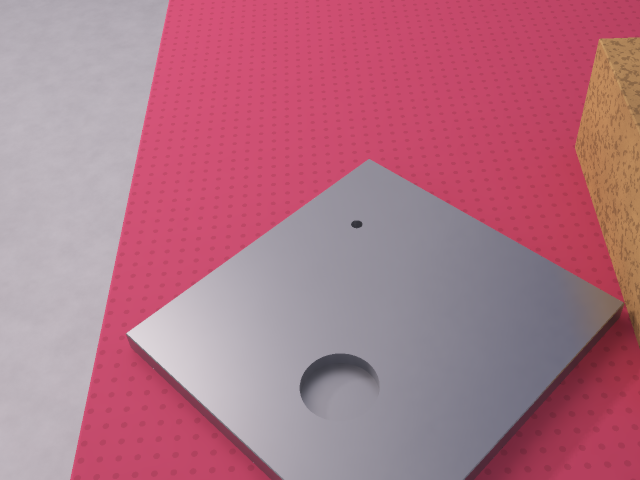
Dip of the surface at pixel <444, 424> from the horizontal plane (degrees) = 0
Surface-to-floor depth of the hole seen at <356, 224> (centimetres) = 0.6
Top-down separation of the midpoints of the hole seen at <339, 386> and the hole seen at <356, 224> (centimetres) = 12.7
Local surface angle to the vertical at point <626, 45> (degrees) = 90
